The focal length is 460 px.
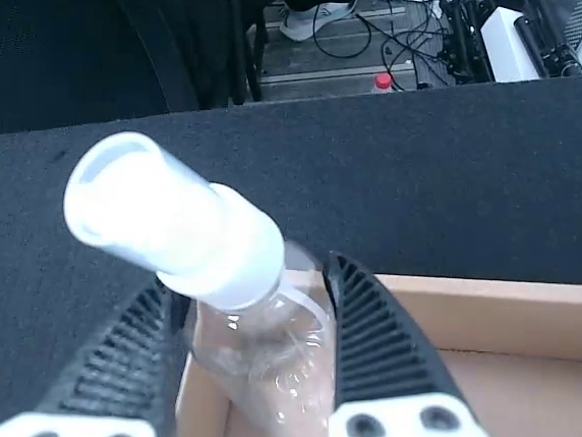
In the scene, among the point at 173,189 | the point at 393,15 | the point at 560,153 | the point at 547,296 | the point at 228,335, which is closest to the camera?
the point at 173,189

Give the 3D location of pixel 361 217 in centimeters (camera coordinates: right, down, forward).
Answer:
(3.6, -0.1, 23.8)

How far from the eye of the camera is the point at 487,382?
191mm

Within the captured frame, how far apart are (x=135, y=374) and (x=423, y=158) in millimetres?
202

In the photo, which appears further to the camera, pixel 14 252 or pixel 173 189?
pixel 14 252

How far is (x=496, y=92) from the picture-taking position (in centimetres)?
26.7

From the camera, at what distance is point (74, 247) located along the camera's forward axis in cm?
25.8

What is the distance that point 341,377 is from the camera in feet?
0.294

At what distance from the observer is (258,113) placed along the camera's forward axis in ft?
0.941

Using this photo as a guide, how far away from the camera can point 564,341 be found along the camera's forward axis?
0.175 m

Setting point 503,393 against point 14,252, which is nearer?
point 503,393

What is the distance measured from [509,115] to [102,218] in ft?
0.793

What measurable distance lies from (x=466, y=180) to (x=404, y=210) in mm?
36

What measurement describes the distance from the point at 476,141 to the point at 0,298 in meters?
0.272

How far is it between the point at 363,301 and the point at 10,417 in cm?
19.6

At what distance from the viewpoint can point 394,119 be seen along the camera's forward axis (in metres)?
0.267

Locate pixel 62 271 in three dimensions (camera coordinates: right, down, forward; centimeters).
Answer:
(-12.6, 2.9, 25.1)

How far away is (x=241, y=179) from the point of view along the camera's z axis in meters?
0.263

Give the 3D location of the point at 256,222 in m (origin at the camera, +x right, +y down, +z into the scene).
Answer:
(-0.007, 0.001, 0.101)

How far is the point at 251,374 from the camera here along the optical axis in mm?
118

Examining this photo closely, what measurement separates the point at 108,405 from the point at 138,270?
0.172m

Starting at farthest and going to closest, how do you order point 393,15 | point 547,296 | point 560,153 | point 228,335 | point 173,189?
point 393,15
point 560,153
point 547,296
point 228,335
point 173,189
